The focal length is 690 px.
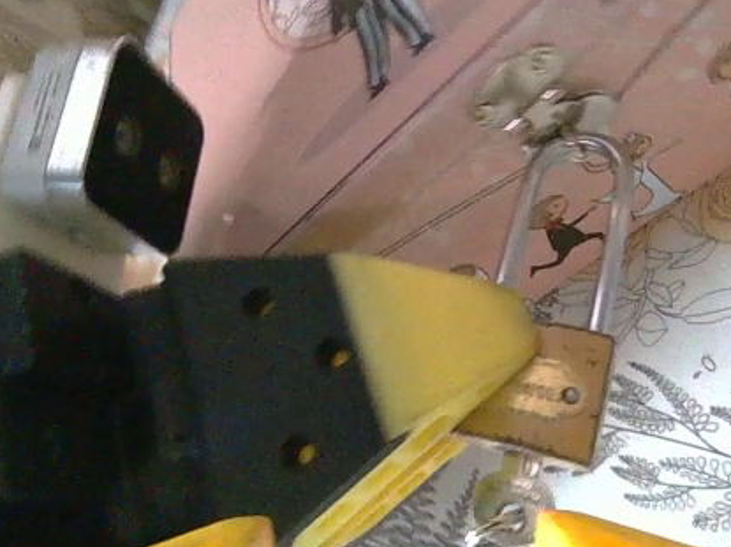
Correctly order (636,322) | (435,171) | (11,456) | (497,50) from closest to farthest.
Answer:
1. (11,456)
2. (497,50)
3. (435,171)
4. (636,322)

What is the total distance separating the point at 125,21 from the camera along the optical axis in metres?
0.700

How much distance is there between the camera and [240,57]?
232 millimetres

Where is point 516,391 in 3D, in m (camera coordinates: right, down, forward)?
(0.029, 0.023, 0.130)

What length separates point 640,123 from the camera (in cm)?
16.4

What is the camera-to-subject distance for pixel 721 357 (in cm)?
16.7

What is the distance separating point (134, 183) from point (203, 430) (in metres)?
0.072

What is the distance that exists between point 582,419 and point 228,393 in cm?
6.5

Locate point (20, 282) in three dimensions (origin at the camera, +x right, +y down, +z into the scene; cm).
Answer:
(-5.8, 0.2, 11.8)

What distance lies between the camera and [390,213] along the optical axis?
17.0 centimetres

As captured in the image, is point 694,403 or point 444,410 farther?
point 694,403

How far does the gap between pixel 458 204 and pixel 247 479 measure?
87 mm

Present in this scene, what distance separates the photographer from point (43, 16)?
653 mm

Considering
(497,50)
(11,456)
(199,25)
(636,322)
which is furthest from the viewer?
(199,25)

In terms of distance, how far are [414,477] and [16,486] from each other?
0.242 feet

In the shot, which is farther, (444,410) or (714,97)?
(714,97)

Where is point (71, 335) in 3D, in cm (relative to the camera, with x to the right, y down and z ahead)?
(-5.2, 1.1, 12.3)

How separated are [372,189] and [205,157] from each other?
0.085 meters

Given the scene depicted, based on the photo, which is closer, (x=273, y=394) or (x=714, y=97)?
(x=273, y=394)

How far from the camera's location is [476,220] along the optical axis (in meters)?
0.177

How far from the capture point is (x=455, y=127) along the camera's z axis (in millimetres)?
152

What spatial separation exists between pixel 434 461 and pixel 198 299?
0.188 feet

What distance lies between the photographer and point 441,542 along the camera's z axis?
211 millimetres
